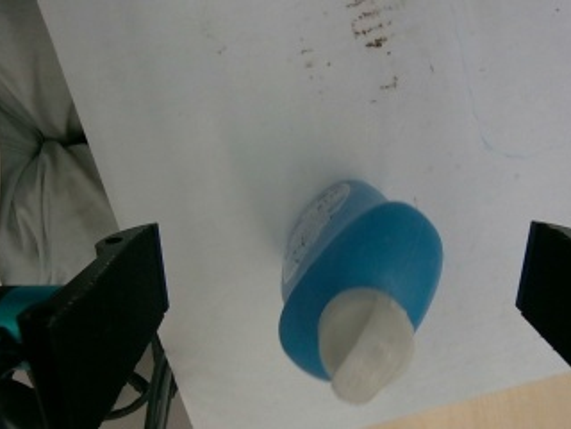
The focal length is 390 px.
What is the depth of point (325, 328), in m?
0.145
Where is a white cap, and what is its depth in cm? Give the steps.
Position in the image: (364, 326)
Edge pixels: (366, 288), (366, 401)
Size in pixels = 401 - 288 = 113 px
Physical size ≈ 3.9 cm
Distance = focal length × physical size / size in pixels = 390 × 3.9 / 113 = 13.5 cm
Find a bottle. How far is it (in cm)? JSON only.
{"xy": [361, 272], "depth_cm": 15.1}
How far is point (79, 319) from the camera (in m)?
0.067
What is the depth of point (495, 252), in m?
0.323
